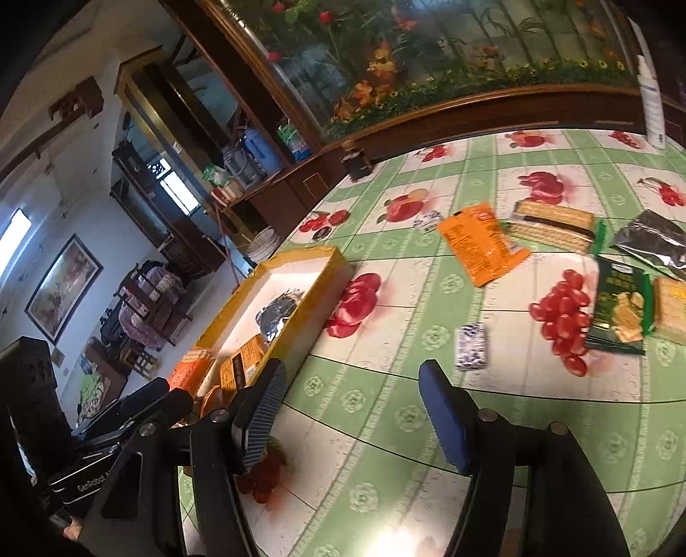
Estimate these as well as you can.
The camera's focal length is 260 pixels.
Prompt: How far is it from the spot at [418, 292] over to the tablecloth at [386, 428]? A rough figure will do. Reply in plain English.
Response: In the real scene, the spot at [418, 292] and the tablecloth at [386, 428] are separated by 13 centimetres, point to point.

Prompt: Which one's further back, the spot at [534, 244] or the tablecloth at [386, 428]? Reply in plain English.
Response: In this photo, of the spot at [534, 244] and the tablecloth at [386, 428], the more distant one is the spot at [534, 244].

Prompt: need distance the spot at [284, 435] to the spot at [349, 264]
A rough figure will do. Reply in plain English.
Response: Measured point to point, the spot at [284, 435] and the spot at [349, 264] are 22 centimetres apart.

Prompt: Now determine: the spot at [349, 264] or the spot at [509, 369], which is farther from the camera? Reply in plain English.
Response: When the spot at [349, 264] and the spot at [509, 369] are compared by camera distance, the farther is the spot at [349, 264].

